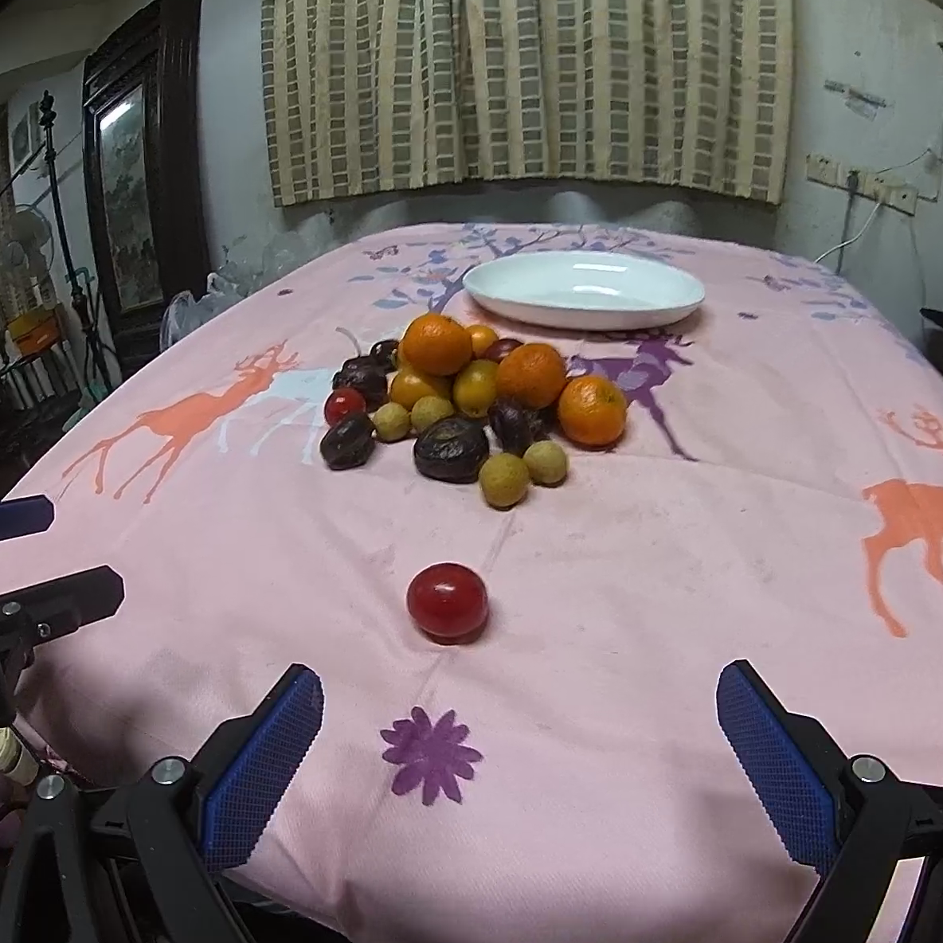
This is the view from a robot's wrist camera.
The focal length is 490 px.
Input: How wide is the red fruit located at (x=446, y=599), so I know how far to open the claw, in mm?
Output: I'd put it at 32 mm.
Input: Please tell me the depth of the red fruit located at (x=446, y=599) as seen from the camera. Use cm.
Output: 18.1 cm or so.
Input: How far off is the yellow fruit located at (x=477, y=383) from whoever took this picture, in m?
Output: It's 0.299 m away.
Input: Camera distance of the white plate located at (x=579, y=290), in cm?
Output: It's 51.1 cm away.
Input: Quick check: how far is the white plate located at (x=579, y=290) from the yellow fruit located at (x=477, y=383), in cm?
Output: About 29.4 cm.
